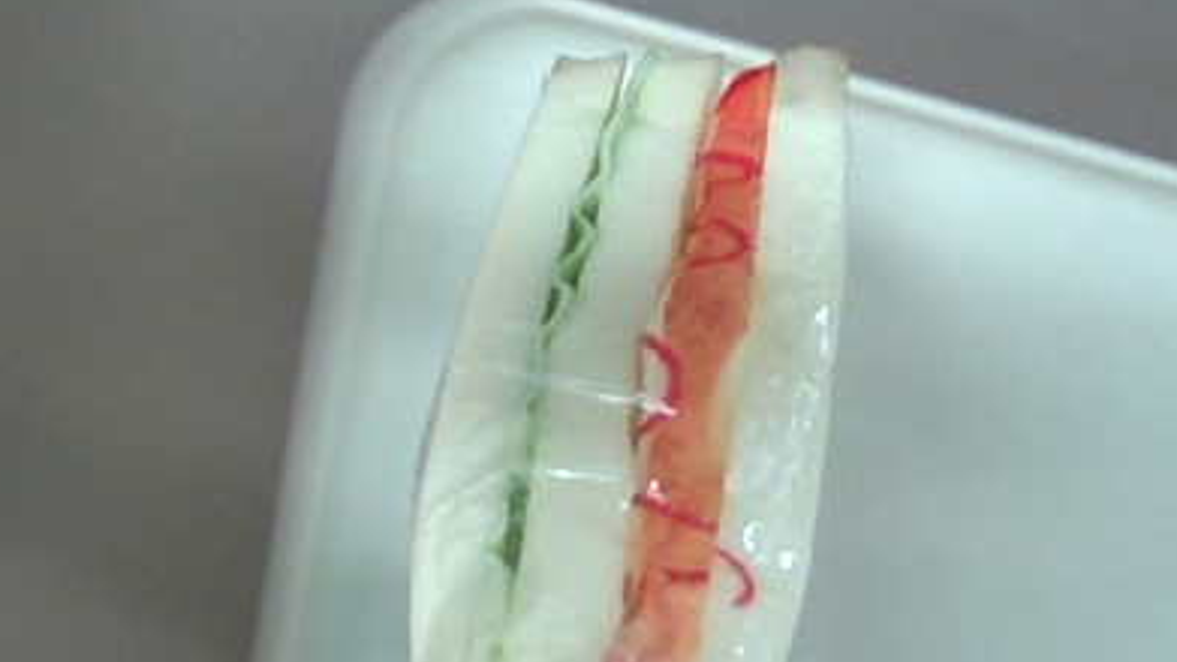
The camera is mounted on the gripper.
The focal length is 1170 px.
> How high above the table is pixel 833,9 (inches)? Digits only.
0.0
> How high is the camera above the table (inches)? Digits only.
9.9
